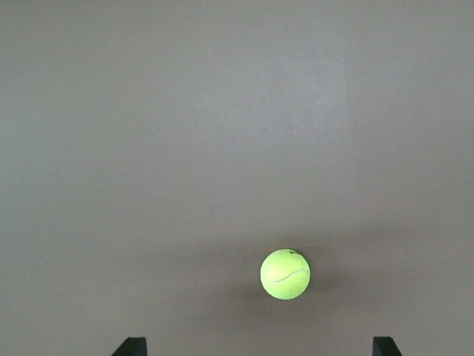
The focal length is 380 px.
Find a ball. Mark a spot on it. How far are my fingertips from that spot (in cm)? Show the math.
Where the fingertips would meet: pixel (261, 345), depth ≈ 16.4 cm
Ball: pixel (284, 275), depth ≈ 52.7 cm
Forward = object depth - fingertip depth = 52.7 - 16.4 = 36.3 cm
Right of the fingertips ≈ 0.9 cm
Down from the fingertips ≈ 4.1 cm
Distance = √(forward² + right² + down²) = √(36.3² + 0.9² + 4.1²) = 36.5 cm
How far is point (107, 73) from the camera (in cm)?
53.0
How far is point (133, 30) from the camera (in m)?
0.523
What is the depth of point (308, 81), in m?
0.530
